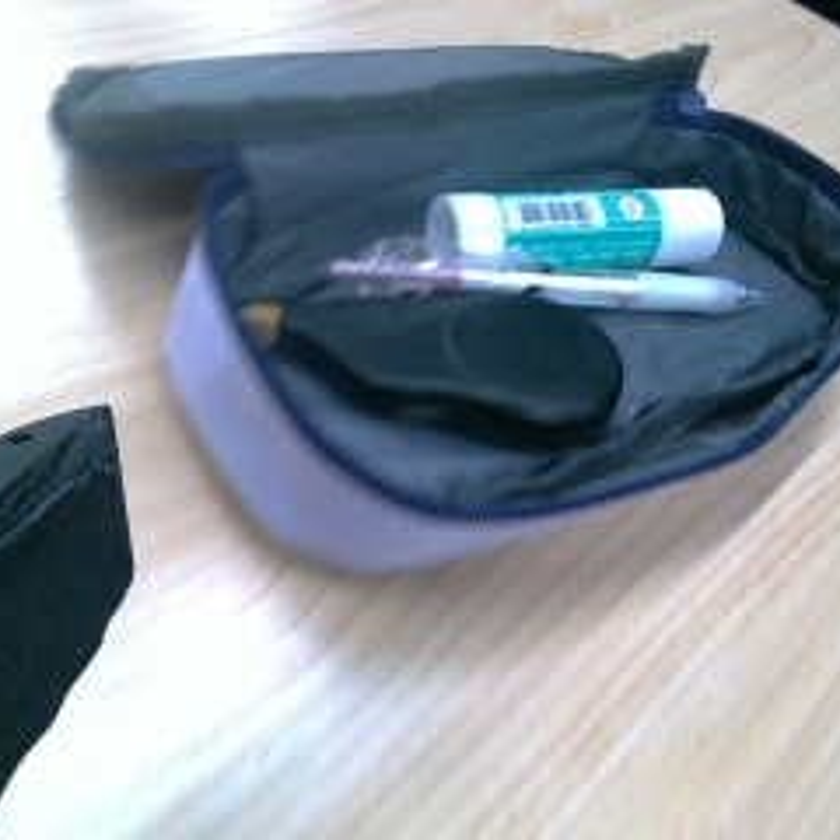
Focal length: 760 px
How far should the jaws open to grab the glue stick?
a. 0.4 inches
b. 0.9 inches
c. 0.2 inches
b.
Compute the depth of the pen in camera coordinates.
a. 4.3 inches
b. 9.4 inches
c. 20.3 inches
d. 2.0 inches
b.
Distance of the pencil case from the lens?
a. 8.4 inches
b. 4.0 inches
a.
